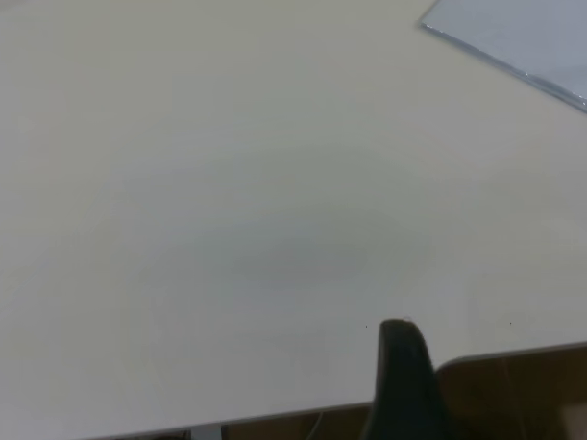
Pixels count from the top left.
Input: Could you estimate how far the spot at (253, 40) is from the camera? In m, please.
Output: approx. 0.574 m
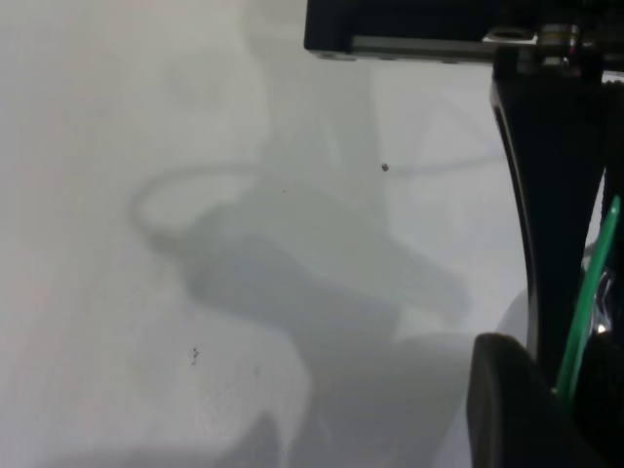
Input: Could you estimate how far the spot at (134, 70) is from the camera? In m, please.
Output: approx. 0.288 m
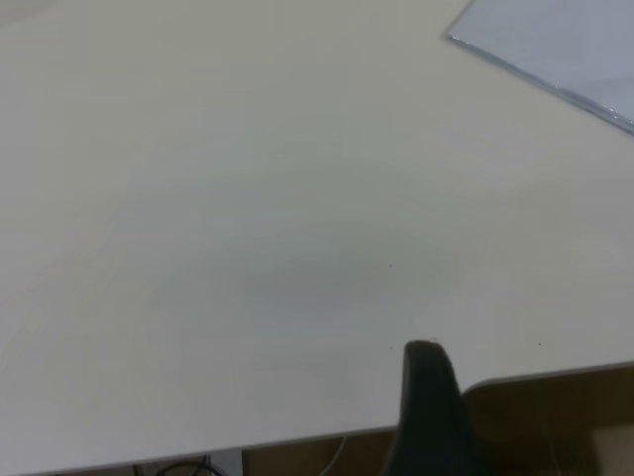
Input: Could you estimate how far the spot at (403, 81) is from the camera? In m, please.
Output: approx. 0.553 m
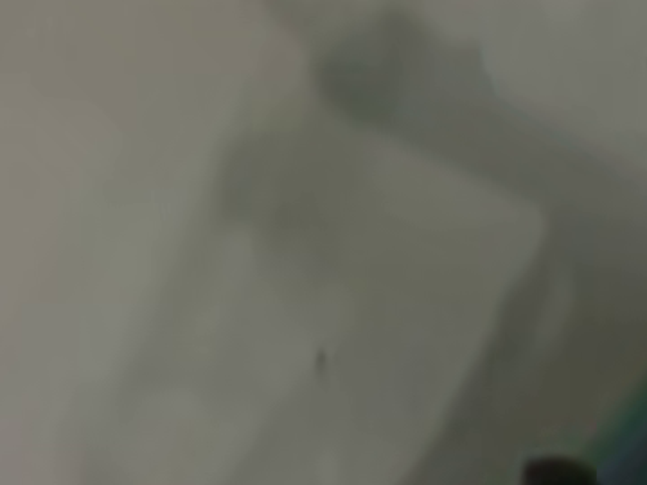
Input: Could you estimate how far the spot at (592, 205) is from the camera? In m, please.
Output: approx. 0.312 m
